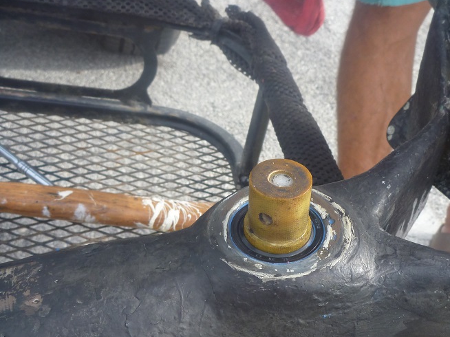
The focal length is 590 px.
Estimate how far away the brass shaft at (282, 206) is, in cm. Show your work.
Opposite edges: (278, 158), (278, 254)
True span ~ 4.5 cm
Apparent span = 254 - 158 = 96 px
Distance from the camera = focal length * true span / apparent span = 590 * 4.5 / 96 = 27.7 cm
